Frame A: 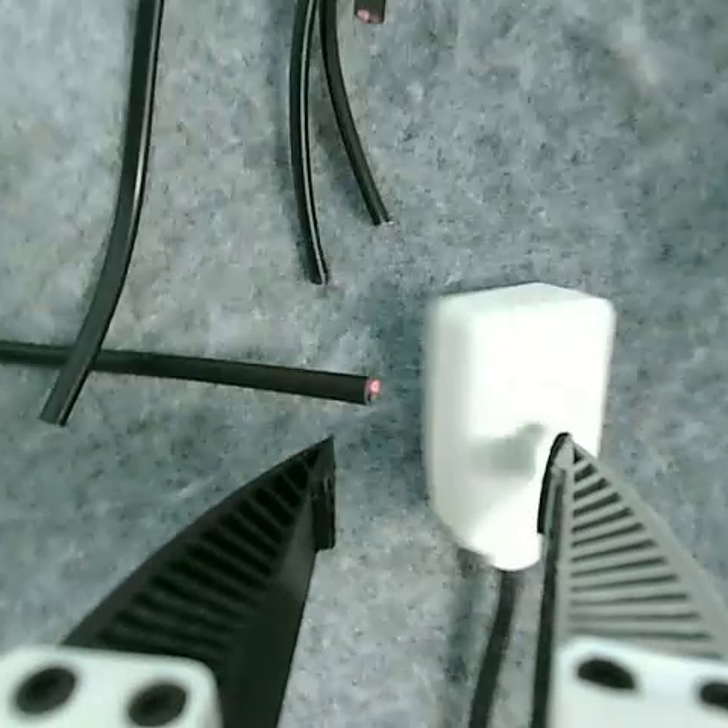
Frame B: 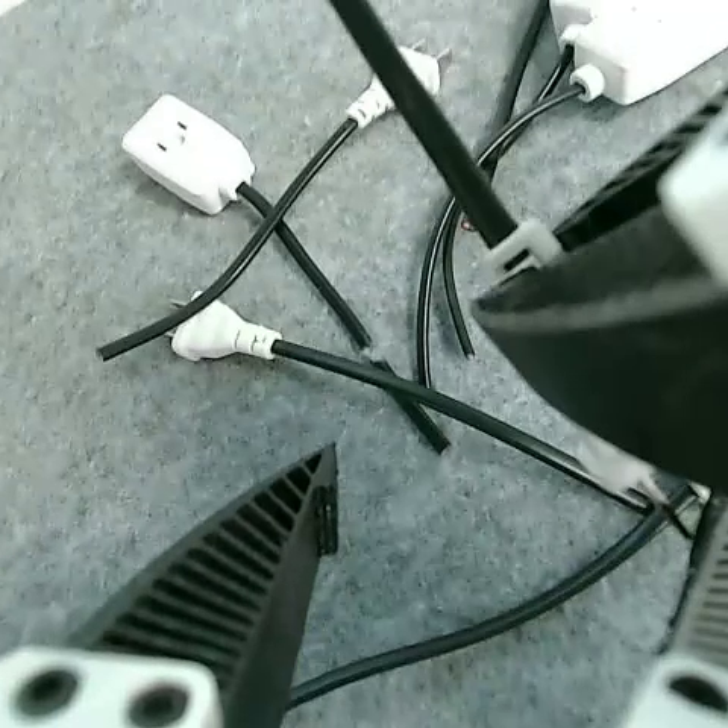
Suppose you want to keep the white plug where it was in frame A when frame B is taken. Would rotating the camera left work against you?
no

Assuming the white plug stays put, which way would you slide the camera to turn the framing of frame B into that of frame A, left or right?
left

